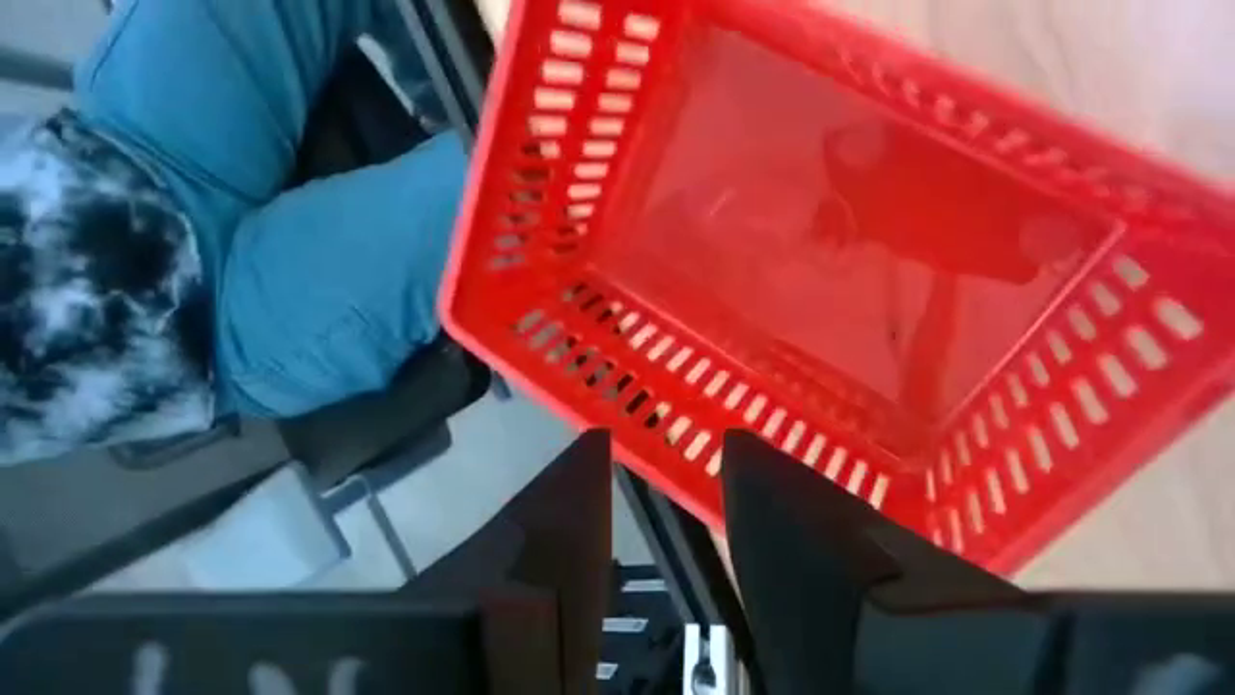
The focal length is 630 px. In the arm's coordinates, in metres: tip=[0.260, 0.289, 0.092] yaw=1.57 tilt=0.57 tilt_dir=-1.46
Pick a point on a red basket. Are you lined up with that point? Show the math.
Red basket: at (799, 244)
Spot straight below the gripper: (825, 306)
Error right in the picture ≈ -0.009 m
Error up in the picture ≈ 0.017 m
Picture right, in the arm's axes = (cos(yaw), sin(yaw)) = (cos(1.57), sin(1.57)) = (0.001, 1.000)
Picture up, in the arm's axes = (-sin(yaw), cos(yaw)) = (-1.000, 0.001)
Move = error right × picture right + error up × picture up = -0.009 × (0.001, 1.000) + 0.017 × (-1.000, 0.001) = (-0.017, -0.009) m
Target = tip + move = (0.260, 0.289) + (-0.017, -0.009) = (0.243, 0.280) m
Distance to move = √((-0.017)² + (-0.009)²) = 0.019 m
Lined up (within 0.02 m)? 0.019 < 0.02, so yes
